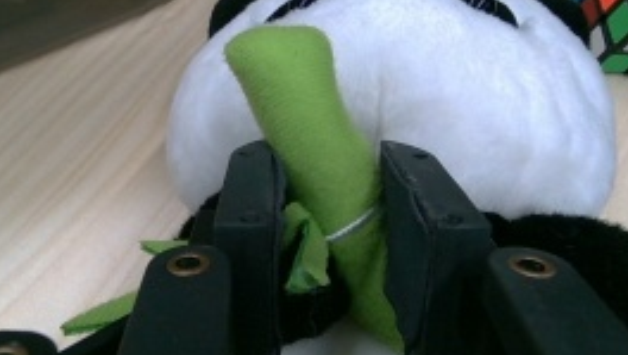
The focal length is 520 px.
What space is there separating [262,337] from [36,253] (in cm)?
16.4

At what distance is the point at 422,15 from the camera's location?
0.106 metres

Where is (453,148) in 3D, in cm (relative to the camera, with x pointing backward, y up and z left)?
(-10.7, 0.6, -2.8)

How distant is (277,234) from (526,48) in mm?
76

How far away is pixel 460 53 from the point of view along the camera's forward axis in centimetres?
10.5

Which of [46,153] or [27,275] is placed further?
[46,153]

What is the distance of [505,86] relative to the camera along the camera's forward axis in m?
0.108

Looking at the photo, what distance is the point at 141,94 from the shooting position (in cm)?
23.9

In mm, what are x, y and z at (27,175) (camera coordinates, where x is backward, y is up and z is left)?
(-218, 1, 125)

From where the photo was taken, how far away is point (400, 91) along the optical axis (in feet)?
0.346

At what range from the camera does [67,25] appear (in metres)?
0.236

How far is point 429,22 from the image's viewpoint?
10.6 centimetres

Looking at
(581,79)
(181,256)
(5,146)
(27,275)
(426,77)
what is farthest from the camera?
(5,146)

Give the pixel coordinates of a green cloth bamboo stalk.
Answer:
(300, 94)

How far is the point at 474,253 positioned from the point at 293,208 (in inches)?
1.33

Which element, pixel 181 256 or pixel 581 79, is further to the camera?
pixel 581 79

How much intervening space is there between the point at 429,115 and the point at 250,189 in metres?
0.043

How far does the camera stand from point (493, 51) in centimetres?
11.0
